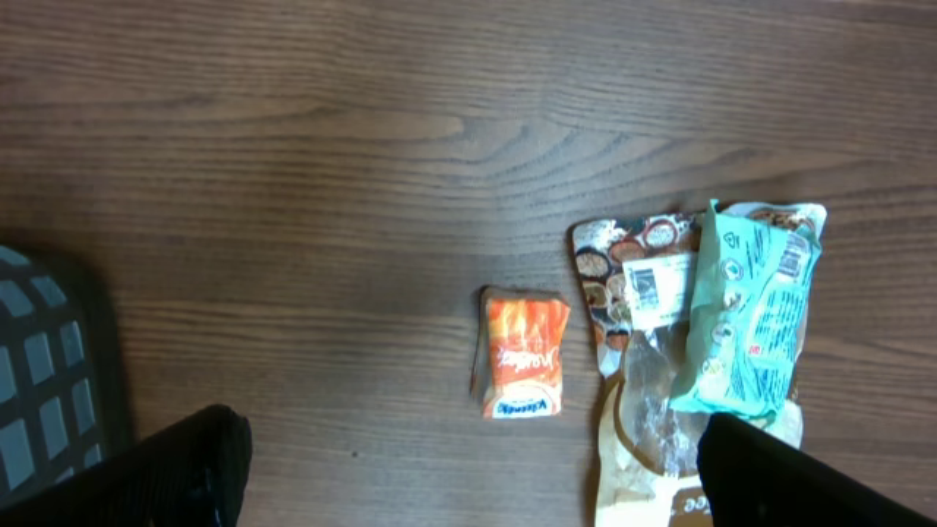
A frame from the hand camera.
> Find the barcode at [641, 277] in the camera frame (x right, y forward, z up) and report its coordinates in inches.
(3.9, 10.9, -0.3)
